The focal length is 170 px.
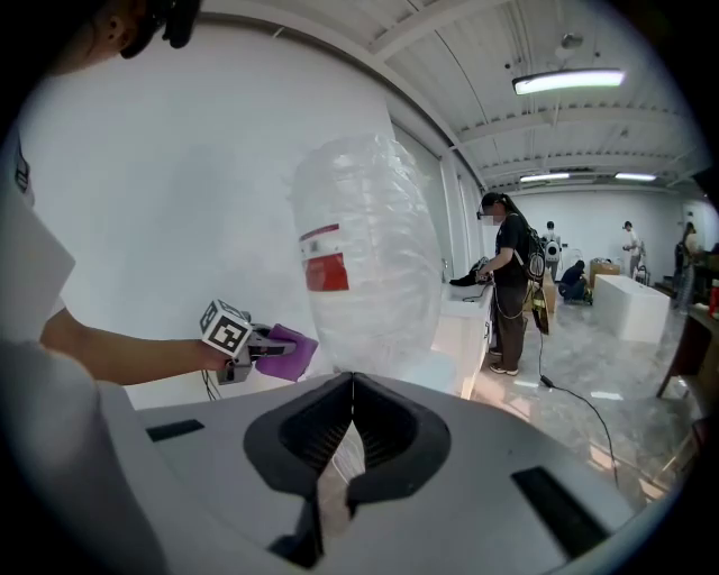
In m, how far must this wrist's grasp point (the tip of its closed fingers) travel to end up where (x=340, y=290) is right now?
0.16

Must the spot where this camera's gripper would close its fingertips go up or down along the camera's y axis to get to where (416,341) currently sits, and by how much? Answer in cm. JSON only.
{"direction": "down", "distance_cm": 4.2}

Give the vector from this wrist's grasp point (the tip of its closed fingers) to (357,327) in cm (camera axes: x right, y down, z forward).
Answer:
(0.7, 0.8, 15.4)

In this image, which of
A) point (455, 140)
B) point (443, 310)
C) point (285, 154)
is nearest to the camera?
point (285, 154)

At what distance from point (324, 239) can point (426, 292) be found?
0.19m

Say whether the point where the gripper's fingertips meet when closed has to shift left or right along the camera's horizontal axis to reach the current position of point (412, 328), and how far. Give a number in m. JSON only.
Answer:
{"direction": "right", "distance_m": 0.098}

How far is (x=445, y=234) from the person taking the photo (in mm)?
2169

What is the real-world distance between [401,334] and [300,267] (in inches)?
20.15

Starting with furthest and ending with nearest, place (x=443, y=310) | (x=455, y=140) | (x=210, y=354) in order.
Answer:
(x=455, y=140) > (x=443, y=310) > (x=210, y=354)

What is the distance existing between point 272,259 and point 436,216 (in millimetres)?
2054

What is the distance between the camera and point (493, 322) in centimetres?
132.5

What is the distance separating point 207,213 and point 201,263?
0.16m

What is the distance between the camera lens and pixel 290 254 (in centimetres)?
62.1

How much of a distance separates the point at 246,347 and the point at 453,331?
3.245 feet

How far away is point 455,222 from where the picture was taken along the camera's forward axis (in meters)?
2.26

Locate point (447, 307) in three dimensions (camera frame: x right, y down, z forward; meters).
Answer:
(0.533, 0.112, 0.939)

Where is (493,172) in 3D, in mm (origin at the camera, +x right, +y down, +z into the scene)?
(3094, -2648, 2809)

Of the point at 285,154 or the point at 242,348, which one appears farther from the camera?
the point at 285,154

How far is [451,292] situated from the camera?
4.850ft

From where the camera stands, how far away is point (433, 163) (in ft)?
6.41

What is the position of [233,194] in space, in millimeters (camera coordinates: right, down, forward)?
(-431, -323, 465)

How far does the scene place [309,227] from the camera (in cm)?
25.5

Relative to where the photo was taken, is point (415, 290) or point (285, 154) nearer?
point (415, 290)

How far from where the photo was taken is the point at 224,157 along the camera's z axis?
0.42m

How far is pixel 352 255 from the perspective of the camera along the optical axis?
0.24 metres

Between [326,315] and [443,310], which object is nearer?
[326,315]

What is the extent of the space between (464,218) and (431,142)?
1313 mm
